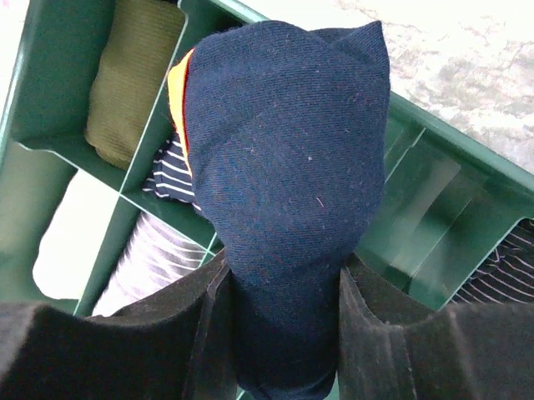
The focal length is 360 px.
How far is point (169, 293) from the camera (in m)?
0.086
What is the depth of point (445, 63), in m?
0.211
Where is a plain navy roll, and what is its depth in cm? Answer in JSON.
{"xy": [286, 87], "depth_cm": 9.3}
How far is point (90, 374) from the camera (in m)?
0.043
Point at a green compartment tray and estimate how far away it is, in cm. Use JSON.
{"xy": [460, 195], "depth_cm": 23.0}
